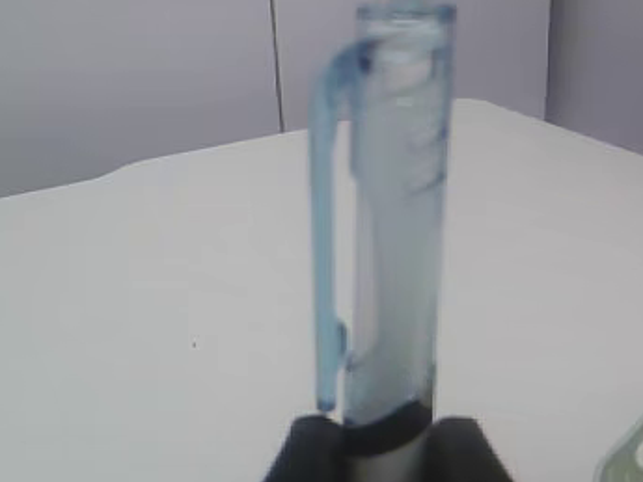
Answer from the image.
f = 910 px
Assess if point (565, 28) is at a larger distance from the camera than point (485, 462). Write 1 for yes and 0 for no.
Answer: 1
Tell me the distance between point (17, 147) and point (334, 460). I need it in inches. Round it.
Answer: Best guess: 35 inches.
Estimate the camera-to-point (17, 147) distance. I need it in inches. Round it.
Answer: Maybe 37 inches.
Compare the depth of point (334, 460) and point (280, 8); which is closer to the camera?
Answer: I'd say point (334, 460).
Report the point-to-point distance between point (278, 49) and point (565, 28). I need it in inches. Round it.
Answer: Best guess: 16 inches.
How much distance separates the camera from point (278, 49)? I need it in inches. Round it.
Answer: Depth: 40 inches.
